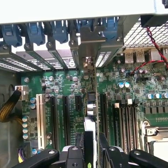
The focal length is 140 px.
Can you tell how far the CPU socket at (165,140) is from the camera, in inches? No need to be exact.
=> 9
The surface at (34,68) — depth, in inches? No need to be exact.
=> 8
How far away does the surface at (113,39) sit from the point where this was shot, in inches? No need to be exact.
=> 5
